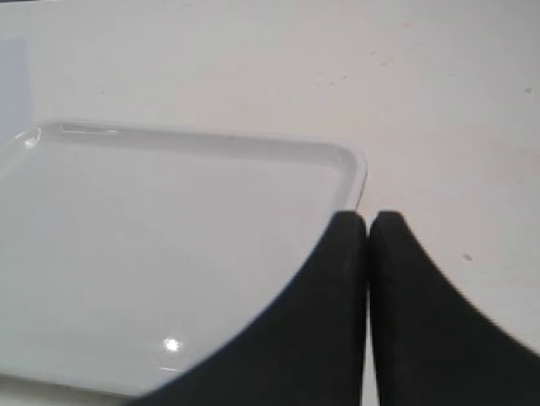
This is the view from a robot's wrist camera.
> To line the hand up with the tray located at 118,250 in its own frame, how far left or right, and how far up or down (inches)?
It's 5.5 in left and 5.0 in down in the gripper's frame.
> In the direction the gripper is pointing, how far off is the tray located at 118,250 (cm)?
21.9 cm.
